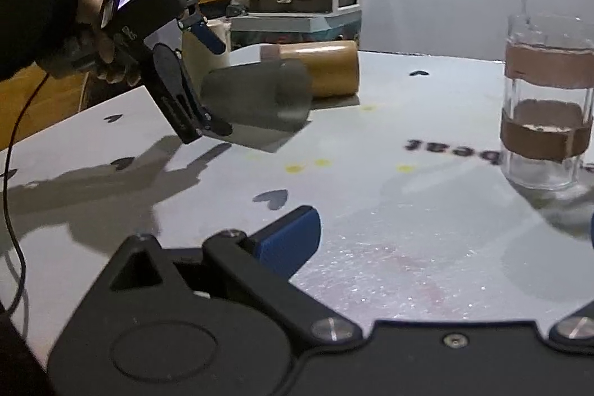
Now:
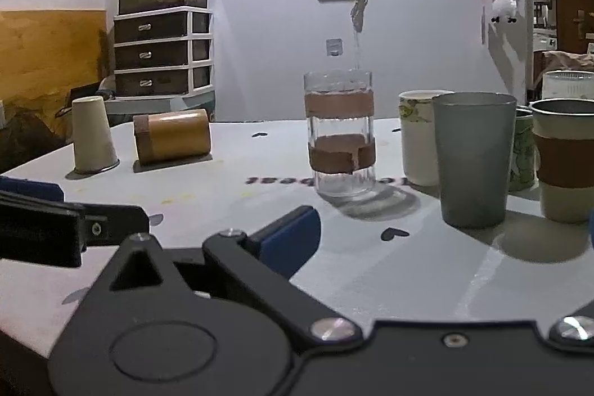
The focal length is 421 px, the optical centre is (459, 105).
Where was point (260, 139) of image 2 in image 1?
[419, 79]
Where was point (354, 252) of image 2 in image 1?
[571, 300]
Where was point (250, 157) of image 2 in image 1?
[408, 106]
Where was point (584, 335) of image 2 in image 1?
on the gripper
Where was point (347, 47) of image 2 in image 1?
out of view
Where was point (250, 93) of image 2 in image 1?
[401, 16]
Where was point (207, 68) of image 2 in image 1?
out of view
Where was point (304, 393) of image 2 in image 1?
on the gripper
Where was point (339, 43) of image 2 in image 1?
out of view
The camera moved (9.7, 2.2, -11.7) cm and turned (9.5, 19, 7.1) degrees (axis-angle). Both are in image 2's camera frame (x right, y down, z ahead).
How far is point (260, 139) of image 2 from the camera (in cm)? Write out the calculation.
Same point in image 1: (419, 79)
Lens distortion: too large to triangulate
Estimated depth ≈ 67.8 cm
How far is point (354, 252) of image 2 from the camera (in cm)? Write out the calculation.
Same point in image 1: (571, 300)
Lens distortion: too large to triangulate
Estimated depth ≈ 32.6 cm
